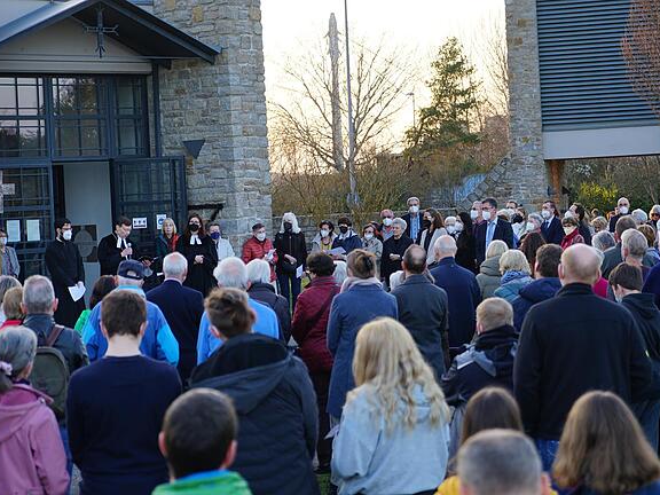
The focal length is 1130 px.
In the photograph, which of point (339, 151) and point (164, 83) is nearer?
point (164, 83)

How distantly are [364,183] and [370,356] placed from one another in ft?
86.4

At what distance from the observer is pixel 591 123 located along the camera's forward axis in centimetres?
3004

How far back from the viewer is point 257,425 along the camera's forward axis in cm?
539

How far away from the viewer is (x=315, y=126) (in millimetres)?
41849

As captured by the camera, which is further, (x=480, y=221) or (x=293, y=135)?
(x=293, y=135)

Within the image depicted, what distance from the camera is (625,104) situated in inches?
1177

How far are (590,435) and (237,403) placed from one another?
1.88 m

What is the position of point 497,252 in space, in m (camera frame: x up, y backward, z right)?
(-0.05, -10.39, 1.54)

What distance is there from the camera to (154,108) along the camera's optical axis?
19.4 metres

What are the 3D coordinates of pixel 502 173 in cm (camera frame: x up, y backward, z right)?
(207, -3179, 484)

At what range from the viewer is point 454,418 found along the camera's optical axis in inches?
255

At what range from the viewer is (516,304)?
314 inches

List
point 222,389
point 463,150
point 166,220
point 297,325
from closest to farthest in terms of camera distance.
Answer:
point 222,389 < point 297,325 < point 166,220 < point 463,150

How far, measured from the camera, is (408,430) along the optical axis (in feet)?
17.2

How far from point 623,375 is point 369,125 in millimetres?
37844

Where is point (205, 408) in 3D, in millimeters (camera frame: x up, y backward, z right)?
(-529, -3732, -409)

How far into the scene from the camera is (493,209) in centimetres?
1742

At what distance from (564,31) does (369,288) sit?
78.3 ft

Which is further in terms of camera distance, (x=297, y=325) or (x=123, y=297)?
(x=297, y=325)

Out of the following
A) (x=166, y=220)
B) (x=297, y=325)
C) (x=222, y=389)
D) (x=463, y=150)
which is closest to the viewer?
(x=222, y=389)

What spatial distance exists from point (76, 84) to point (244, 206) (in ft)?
11.2

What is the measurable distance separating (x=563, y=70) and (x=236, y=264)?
24211 mm
